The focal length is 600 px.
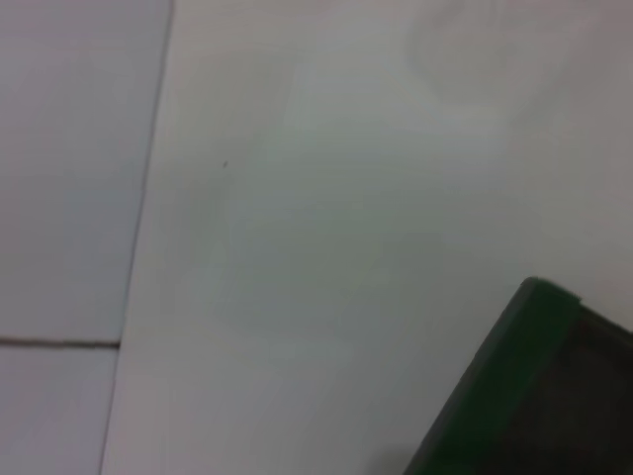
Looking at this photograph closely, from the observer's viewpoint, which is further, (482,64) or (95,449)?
(95,449)

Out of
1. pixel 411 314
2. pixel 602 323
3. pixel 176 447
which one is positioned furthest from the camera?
pixel 176 447

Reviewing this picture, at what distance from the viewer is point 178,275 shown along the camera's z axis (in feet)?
1.35

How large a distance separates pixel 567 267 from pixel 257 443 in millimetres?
201

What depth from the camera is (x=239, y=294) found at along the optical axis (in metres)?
0.39

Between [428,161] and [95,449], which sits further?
[95,449]

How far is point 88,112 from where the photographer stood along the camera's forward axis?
42.5 cm

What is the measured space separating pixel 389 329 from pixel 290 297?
67 millimetres

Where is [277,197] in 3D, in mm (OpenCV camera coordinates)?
(-21, -28, 386)

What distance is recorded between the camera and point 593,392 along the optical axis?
10.86 inches

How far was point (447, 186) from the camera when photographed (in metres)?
0.33

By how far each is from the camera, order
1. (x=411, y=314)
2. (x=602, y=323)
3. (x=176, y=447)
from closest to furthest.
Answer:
(x=602, y=323), (x=411, y=314), (x=176, y=447)

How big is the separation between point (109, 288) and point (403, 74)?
0.25 meters

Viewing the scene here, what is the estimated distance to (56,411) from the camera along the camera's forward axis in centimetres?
42.5

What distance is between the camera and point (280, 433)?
356mm

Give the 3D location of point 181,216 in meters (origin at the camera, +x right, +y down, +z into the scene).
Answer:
(-0.090, -0.017, 0.420)

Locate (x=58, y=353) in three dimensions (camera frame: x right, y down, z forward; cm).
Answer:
(-17.5, 7.9, 42.4)

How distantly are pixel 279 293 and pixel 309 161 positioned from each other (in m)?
0.09

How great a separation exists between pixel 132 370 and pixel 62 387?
52mm

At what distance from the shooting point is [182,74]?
0.45 meters

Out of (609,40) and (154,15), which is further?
(154,15)

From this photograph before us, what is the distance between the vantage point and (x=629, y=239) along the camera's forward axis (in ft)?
0.93

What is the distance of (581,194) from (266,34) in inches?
9.22
